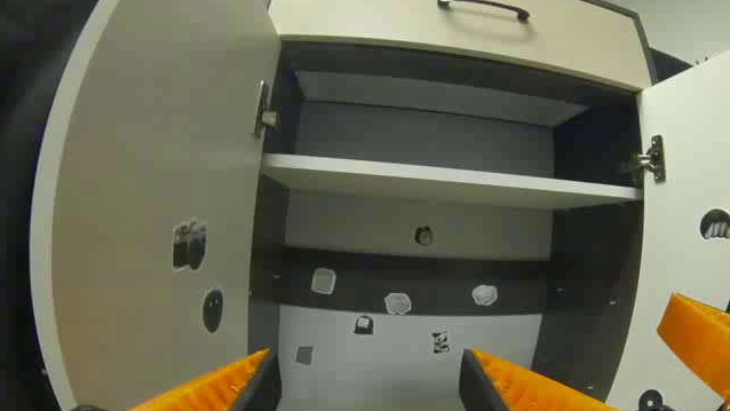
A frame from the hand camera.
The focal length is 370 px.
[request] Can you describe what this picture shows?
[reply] A pale cabinet with a dark interior, a white shelf and several small patches or stickers is seen from a gripper's camera, with orange gripper fingers at the bottom edge.
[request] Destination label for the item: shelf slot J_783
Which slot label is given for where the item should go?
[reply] The item should go to shelf slot J_783.
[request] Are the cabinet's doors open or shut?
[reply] Open
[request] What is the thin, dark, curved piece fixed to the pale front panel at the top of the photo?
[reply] A handle
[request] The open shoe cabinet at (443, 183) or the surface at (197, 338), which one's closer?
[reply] the surface at (197, 338)
